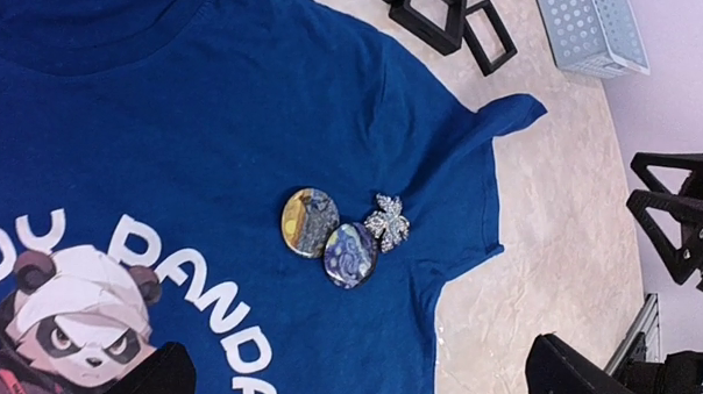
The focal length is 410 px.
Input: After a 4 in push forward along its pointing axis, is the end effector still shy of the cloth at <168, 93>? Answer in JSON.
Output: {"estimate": true}
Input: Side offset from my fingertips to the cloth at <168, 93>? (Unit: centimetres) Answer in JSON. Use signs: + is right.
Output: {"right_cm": -10.7}
